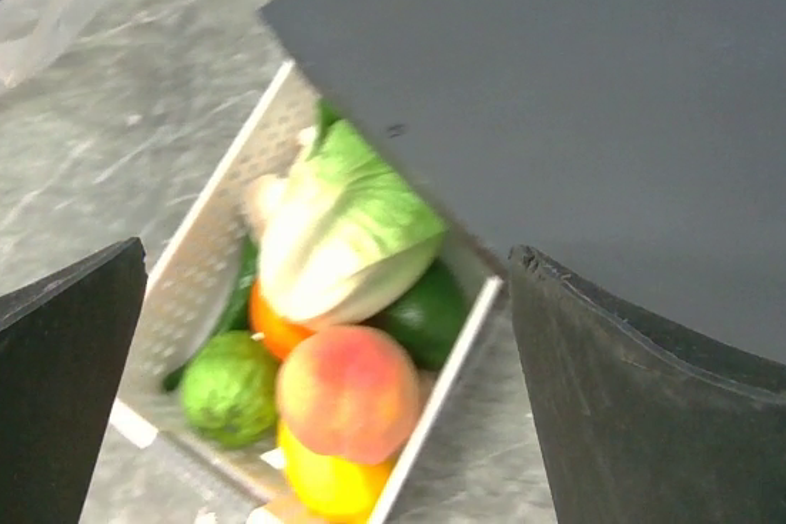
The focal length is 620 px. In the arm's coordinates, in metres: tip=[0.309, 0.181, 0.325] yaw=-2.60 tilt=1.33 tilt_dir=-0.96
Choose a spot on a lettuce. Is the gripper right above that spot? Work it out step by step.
Lettuce: at (351, 217)
Where the gripper would land: (444, 383)
Error right in the picture: about -0.041 m
Error up in the picture: about 0.084 m
Picture right, in the arm's axes = (cos(yaw), sin(yaw)) = (cos(-2.60), sin(-2.60)) = (-0.857, -0.516)
Picture up, in the arm's axes = (-sin(yaw), cos(yaw)) = (0.516, -0.857)
Move = error right * picture right + error up * picture up = -0.041 * (-0.857, -0.516) + 0.084 * (0.516, -0.857) = (0.078, -0.051) m
Goal = tip + move = (0.309, 0.181) + (0.078, -0.051) = (0.387, 0.130) m
Length of the move = sqrt(0.078^2 + (-0.051)^2) = 0.093 m
Lined up (within 0.02 m)? 0.093 >= 0.02, so no
